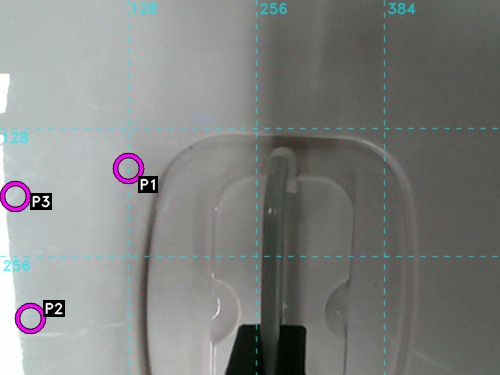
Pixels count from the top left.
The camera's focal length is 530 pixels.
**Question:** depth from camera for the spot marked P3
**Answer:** Roughly 18.7 centimeters.

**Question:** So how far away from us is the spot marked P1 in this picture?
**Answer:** Roughly 19.5 centimeters.

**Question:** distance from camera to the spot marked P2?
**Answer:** Roughly 19.4 centimeters.

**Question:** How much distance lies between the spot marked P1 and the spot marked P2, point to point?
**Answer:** Roughly 6.2 centimeters.

